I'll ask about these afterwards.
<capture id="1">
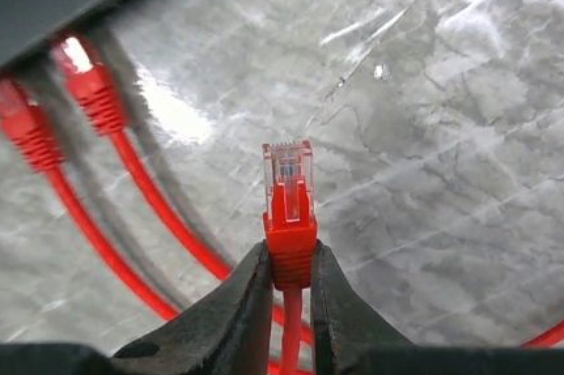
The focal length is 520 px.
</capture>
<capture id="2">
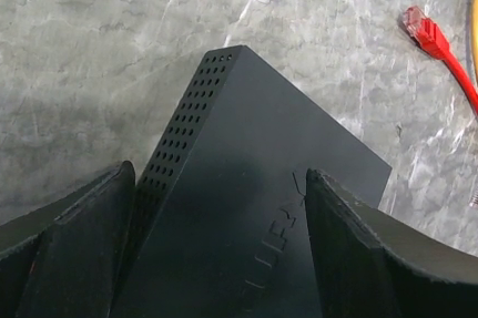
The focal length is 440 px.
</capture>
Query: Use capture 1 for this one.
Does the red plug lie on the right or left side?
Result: left
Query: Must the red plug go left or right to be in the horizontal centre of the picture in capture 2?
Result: left
